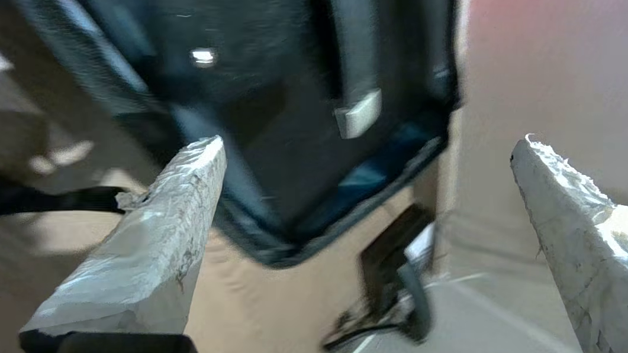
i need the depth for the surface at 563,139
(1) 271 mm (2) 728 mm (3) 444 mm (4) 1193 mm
3

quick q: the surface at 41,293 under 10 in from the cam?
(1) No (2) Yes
1

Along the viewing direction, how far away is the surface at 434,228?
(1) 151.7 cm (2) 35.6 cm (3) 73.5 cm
3

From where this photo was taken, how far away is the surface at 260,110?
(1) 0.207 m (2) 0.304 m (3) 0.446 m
1

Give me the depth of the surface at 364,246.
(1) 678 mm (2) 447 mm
1

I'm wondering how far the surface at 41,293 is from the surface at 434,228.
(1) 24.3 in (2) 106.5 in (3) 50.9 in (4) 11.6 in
1

